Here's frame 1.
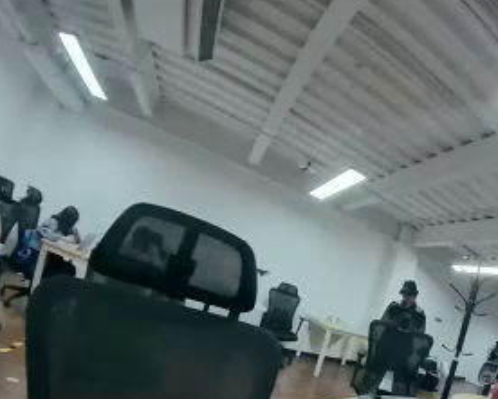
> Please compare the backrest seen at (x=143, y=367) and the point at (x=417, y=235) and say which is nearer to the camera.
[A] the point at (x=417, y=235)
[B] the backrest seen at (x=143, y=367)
B
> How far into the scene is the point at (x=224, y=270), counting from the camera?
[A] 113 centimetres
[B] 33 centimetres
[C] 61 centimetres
C
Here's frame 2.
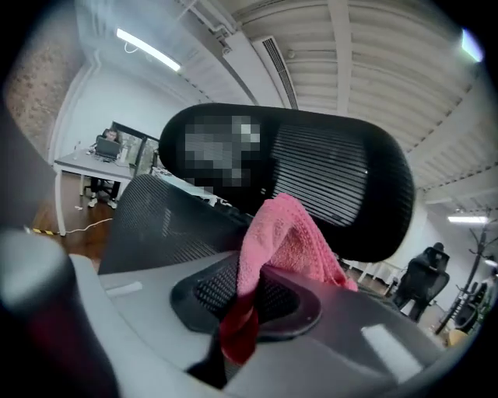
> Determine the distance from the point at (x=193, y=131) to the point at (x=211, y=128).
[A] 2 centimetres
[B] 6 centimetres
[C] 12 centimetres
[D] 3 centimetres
D
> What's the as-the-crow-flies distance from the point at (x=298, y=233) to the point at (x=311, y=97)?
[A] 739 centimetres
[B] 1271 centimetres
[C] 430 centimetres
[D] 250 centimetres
D
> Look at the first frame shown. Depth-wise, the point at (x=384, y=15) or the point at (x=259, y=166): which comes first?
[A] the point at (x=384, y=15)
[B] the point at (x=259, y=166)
A
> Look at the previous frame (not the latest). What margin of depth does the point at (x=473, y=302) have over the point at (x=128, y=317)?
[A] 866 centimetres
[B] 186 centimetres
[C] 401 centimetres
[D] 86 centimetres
D
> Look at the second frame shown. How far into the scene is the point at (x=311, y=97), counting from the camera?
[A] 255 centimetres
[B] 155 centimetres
B
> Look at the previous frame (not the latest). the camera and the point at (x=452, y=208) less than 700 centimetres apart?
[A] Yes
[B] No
A
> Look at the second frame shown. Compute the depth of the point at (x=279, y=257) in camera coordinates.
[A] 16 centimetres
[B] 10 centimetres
B
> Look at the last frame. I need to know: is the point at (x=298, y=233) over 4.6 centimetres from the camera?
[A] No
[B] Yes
B
